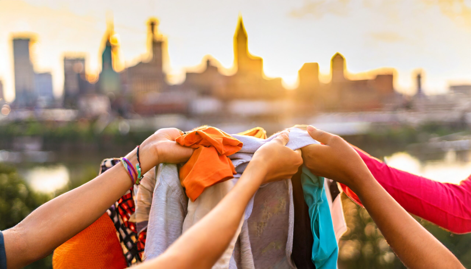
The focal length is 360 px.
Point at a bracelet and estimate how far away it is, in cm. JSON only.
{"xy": [138, 168], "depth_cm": 55.2}
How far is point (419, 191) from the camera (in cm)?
63.6
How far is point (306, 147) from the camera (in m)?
0.586
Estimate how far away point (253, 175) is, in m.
0.471
